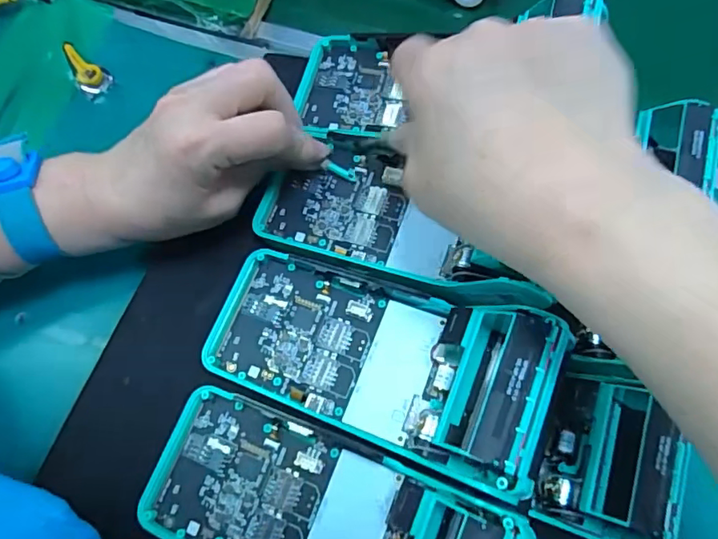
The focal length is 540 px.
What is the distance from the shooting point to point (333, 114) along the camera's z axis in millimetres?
340

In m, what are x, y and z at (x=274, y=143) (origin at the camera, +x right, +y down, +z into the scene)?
(-0.043, -0.064, 0.276)

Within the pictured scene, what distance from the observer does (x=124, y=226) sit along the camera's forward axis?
0.967 feet

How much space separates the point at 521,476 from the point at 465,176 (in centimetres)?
11.5

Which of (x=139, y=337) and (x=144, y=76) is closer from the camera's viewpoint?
(x=139, y=337)

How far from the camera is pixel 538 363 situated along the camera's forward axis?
0.712 ft

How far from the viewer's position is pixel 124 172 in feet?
0.941

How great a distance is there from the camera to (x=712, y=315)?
153 mm

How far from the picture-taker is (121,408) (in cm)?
30.8

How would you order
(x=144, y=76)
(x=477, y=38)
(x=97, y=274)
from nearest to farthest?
(x=477, y=38) < (x=97, y=274) < (x=144, y=76)

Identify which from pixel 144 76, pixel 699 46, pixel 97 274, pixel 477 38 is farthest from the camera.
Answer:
pixel 699 46

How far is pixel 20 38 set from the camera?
40.7cm

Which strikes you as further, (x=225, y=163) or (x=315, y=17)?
(x=315, y=17)

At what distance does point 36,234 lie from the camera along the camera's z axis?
29.5 centimetres

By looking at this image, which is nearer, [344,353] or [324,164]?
[344,353]

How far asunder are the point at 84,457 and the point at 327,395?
5.62 inches

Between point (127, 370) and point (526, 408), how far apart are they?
224 millimetres

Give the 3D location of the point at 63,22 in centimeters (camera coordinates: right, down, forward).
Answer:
(-22.1, -18.4, 40.7)

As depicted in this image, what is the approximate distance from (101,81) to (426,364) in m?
0.306

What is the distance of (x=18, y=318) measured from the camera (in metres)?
0.341

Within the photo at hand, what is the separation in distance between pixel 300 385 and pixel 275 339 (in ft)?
0.096

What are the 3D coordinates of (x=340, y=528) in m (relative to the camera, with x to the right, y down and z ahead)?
(-0.009, 0.122, 0.258)

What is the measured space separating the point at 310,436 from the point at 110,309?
173 mm
